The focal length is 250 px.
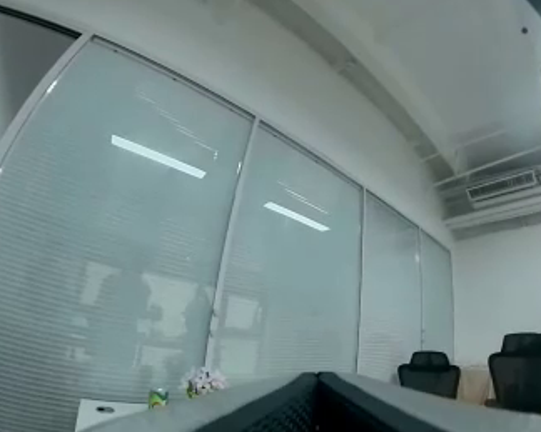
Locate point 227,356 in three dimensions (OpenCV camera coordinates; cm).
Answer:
(-22.5, 66.5, 110.8)

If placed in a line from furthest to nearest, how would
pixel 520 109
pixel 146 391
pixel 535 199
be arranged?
1. pixel 535 199
2. pixel 520 109
3. pixel 146 391

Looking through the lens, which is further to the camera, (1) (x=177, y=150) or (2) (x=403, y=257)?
(2) (x=403, y=257)

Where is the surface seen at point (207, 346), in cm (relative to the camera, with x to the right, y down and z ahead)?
(-30.7, 59.0, 107.6)

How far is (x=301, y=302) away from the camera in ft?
4.674

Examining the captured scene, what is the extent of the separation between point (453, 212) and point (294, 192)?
2.950 meters

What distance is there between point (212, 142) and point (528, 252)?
386.4cm

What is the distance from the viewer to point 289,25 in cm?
212.4

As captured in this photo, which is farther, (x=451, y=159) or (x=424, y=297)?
(x=451, y=159)

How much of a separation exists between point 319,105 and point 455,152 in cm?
201.3

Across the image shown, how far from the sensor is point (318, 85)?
2.139 meters

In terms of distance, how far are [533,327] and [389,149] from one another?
2.875 m

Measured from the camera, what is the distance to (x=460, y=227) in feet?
9.848

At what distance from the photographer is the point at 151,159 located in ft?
3.943

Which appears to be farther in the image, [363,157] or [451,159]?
[451,159]

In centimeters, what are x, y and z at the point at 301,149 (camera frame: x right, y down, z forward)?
(21.3, -48.4, 180.4)

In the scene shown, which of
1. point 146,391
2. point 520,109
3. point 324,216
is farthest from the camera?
point 520,109

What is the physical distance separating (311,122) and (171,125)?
1075 millimetres

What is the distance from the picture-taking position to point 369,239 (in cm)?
196.4

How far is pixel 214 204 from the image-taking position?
52.03 inches

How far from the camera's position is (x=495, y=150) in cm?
249.1

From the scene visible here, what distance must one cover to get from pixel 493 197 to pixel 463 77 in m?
1.575

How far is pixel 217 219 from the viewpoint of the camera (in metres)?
1.308
